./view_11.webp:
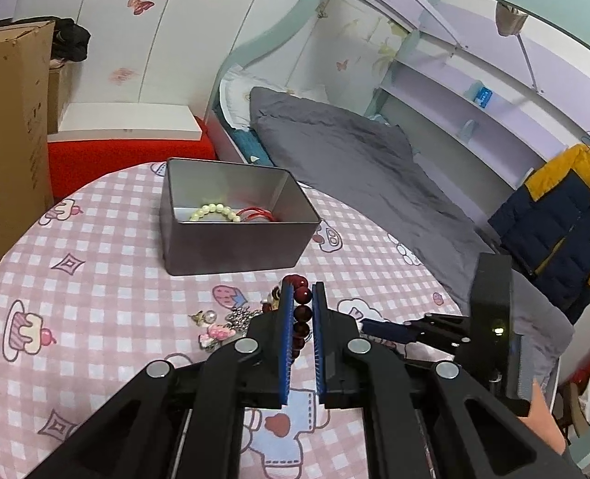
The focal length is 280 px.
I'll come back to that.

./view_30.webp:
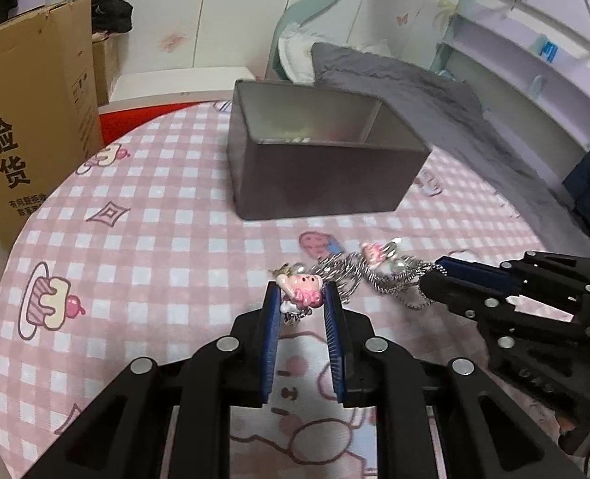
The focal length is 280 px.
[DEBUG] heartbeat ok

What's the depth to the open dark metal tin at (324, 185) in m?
0.190 meters
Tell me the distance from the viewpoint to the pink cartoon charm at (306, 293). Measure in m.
0.124 meters
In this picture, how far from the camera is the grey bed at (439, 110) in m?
1.041 meters
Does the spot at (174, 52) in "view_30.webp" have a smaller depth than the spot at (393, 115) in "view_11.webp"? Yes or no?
yes
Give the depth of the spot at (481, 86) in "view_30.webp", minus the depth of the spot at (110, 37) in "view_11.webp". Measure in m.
0.509 meters
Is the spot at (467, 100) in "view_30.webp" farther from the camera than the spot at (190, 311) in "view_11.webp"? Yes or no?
yes
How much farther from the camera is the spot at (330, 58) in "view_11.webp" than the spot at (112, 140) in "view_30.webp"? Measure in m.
0.538 meters
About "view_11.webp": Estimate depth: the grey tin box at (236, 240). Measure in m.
0.241 meters
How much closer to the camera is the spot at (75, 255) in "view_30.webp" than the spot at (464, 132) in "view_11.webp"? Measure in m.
1.182 meters
